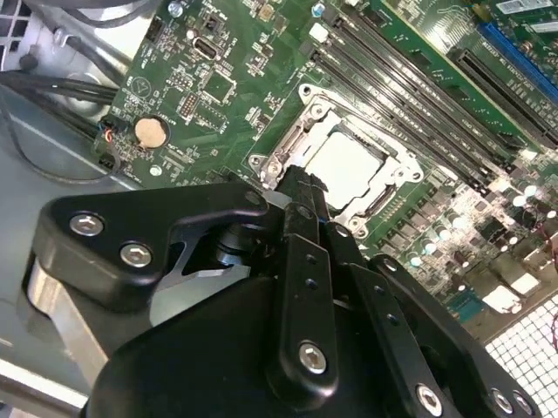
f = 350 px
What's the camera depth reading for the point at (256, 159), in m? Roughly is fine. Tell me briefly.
Roughly 0.23 m.
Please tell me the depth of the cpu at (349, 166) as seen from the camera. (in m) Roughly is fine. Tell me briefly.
About 0.22 m from the camera.
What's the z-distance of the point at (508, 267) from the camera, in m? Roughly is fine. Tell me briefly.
0.25 m.
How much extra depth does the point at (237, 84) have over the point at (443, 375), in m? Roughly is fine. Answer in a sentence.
The point at (237, 84) sits 0.12 m further back.
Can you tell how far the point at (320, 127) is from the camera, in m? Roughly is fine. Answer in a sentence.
It's 0.21 m away.
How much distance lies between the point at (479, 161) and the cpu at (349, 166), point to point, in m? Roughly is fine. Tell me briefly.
Approximately 0.09 m.
